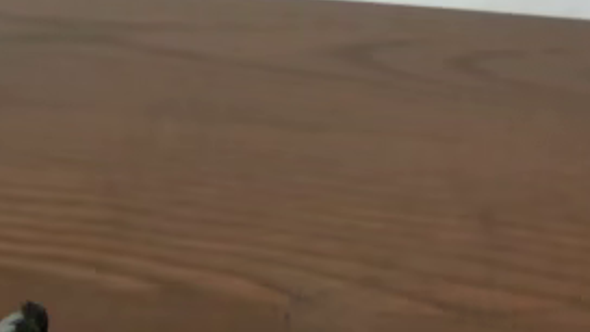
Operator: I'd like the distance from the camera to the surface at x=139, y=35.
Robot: I'd say 21.8 in.
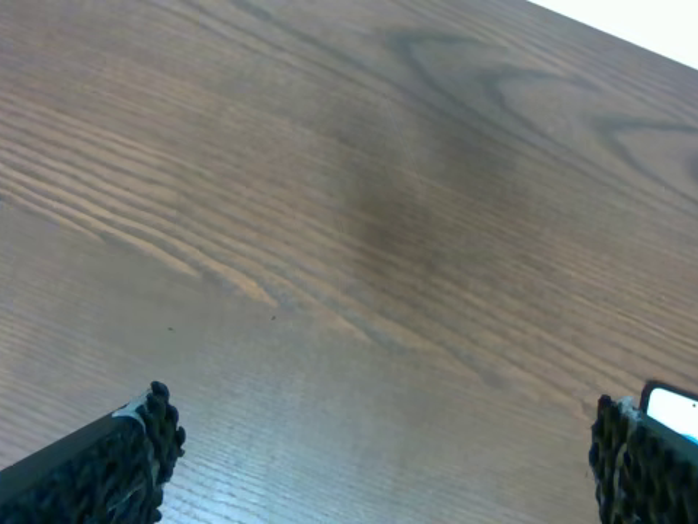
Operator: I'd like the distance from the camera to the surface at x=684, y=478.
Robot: I'd say 2.8 in.
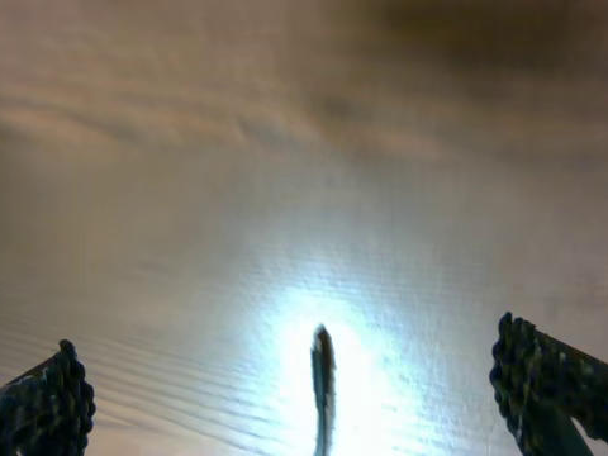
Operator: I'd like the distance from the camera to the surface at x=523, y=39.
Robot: I'd say 7.1 in.
